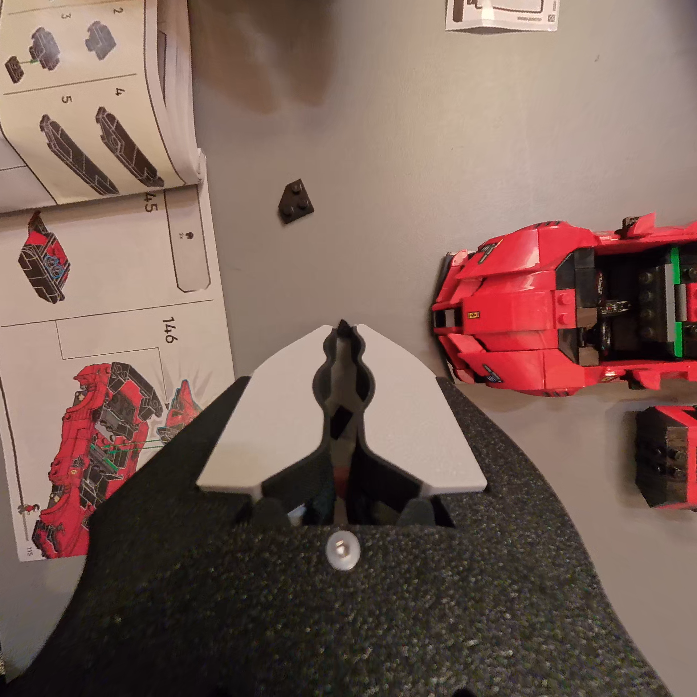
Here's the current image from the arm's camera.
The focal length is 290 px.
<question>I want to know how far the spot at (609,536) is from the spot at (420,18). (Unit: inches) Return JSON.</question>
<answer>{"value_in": 10.6}</answer>
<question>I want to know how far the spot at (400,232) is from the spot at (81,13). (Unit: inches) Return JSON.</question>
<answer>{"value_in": 6.3}</answer>
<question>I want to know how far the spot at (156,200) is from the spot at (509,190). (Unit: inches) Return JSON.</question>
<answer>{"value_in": 6.8}</answer>
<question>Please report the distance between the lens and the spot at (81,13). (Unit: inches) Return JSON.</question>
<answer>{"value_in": 4.7}</answer>
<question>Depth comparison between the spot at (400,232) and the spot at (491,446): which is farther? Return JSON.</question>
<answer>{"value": "spot at (400,232)"}</answer>
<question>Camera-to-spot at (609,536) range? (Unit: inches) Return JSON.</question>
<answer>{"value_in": 5.7}</answer>
